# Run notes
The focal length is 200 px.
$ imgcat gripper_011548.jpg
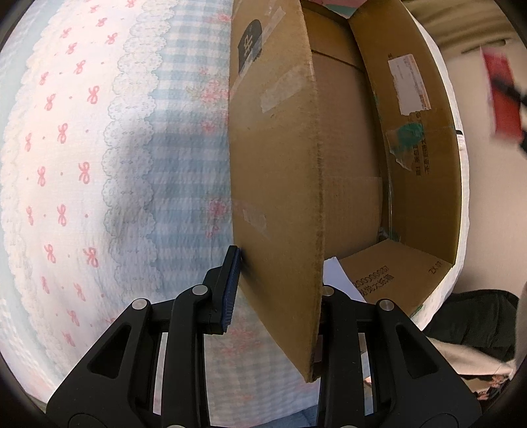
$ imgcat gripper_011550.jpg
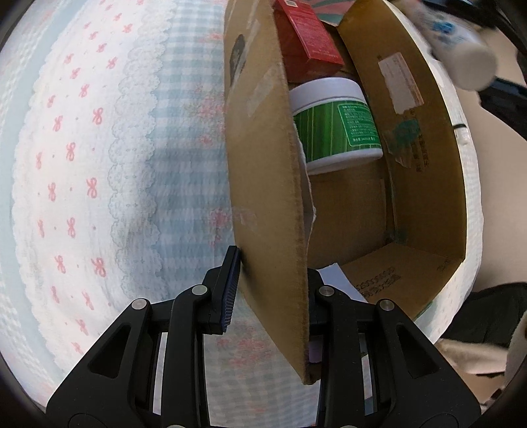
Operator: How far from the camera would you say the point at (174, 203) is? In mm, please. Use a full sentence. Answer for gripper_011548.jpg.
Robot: The point at (174, 203) has a depth from the camera of 119 mm.
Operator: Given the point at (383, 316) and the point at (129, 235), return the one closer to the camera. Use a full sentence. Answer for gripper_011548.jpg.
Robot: Of the point at (129, 235) and the point at (383, 316), the one nearer the lens is the point at (383, 316).
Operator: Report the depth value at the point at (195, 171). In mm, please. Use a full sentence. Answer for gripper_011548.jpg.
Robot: By my estimate, the point at (195, 171) is 123 mm from the camera.
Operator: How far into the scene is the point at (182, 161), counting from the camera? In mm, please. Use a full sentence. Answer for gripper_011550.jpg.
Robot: Looking through the camera, the point at (182, 161) is about 134 mm away.
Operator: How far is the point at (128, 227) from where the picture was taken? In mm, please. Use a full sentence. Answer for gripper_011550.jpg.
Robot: The picture puts the point at (128, 227) at a depth of 121 mm.
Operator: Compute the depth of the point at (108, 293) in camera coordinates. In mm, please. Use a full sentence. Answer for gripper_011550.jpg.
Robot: In camera coordinates, the point at (108, 293) has a depth of 112 mm.
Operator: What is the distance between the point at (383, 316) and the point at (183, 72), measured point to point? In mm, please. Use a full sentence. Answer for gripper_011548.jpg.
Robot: The estimated distance from the point at (183, 72) to the point at (383, 316) is 187 mm.
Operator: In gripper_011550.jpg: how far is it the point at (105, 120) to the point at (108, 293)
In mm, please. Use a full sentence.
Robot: The straight-line distance between the point at (105, 120) and the point at (108, 293) is 138 mm.
